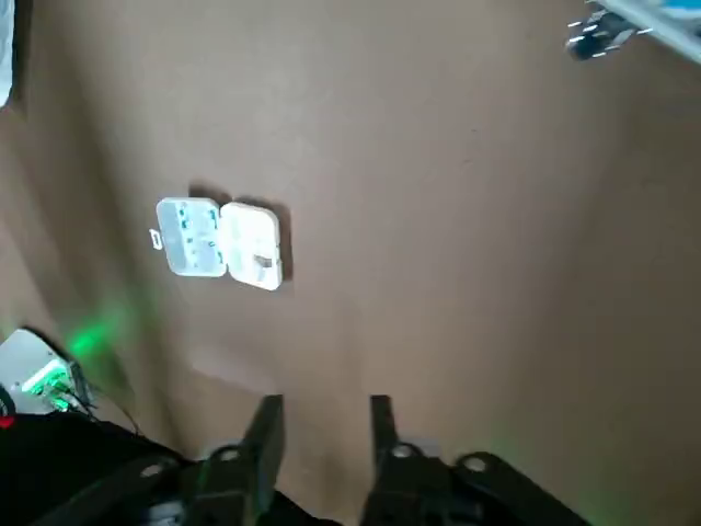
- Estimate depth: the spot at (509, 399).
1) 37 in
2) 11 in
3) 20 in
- 3) 20 in
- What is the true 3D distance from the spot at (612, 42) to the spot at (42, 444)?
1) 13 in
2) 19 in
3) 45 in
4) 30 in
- 3) 45 in
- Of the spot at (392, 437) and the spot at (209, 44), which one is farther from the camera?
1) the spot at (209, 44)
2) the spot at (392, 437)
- 1) the spot at (209, 44)
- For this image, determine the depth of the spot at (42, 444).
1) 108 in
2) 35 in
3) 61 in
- 2) 35 in
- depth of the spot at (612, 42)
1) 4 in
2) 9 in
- 2) 9 in
